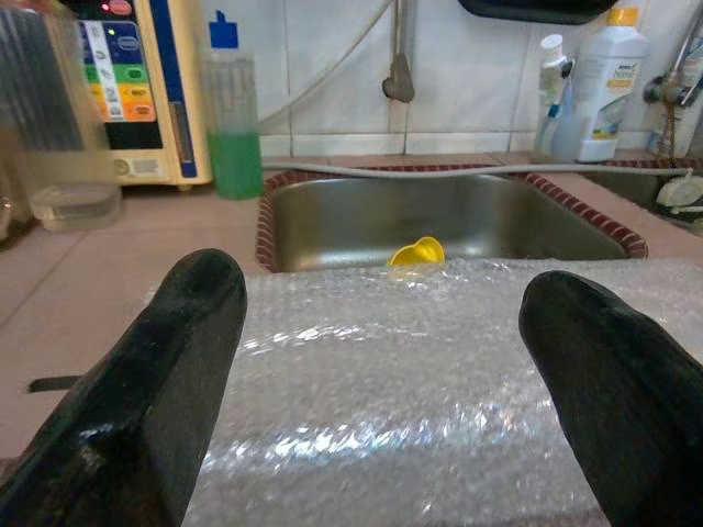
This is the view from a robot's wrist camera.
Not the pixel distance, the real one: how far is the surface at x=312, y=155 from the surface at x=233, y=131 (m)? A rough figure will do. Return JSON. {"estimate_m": 0.22}
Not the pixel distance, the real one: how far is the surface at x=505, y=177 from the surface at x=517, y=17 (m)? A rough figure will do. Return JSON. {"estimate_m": 0.24}
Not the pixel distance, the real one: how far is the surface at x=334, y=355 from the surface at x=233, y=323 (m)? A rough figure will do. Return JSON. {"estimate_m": 0.19}
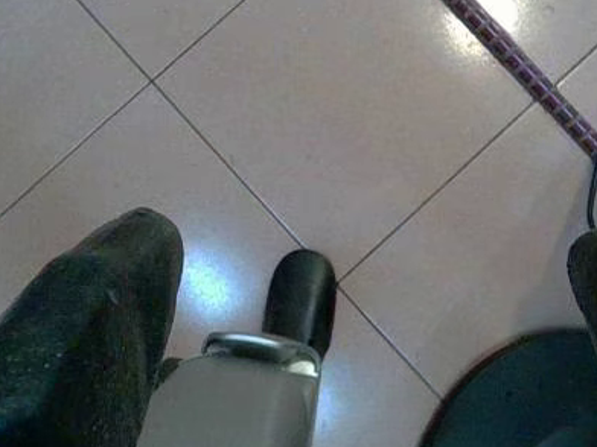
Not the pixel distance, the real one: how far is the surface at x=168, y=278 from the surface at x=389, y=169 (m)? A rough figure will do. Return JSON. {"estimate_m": 0.57}
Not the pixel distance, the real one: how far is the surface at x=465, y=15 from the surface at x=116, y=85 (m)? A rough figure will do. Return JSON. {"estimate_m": 0.38}
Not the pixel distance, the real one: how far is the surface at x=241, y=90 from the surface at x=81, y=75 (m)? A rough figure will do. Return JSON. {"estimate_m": 0.18}
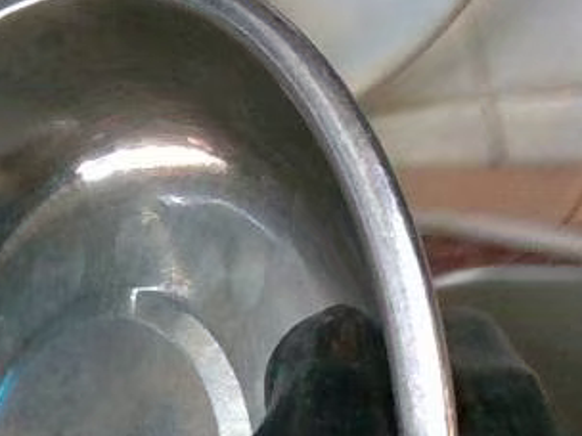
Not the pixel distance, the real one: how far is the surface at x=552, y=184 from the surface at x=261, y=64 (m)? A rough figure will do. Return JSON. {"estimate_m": 0.31}
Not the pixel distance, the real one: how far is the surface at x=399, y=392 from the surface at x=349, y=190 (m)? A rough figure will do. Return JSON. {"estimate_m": 0.02}
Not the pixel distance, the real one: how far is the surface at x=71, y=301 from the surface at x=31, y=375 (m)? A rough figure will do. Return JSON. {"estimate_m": 0.02}
